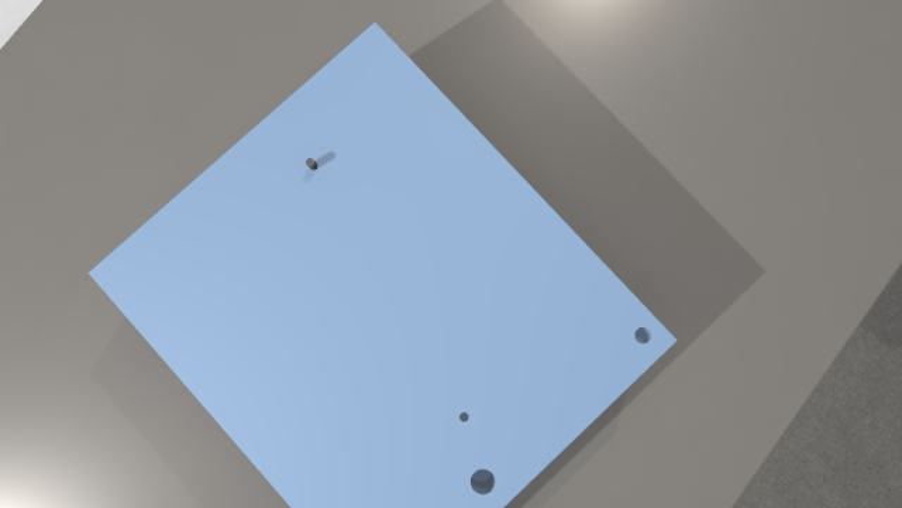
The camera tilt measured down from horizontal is 84 deg.
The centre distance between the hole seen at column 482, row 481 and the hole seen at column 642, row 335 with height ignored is 10.3 centimeters.
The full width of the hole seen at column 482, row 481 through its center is 1.2 centimeters.
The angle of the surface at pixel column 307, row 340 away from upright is 90 deg.
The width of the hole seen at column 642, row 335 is 0.8 centimeters.
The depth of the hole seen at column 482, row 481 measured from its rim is 2.2 centimeters.
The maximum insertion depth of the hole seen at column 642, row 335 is 0.5 centimeters.
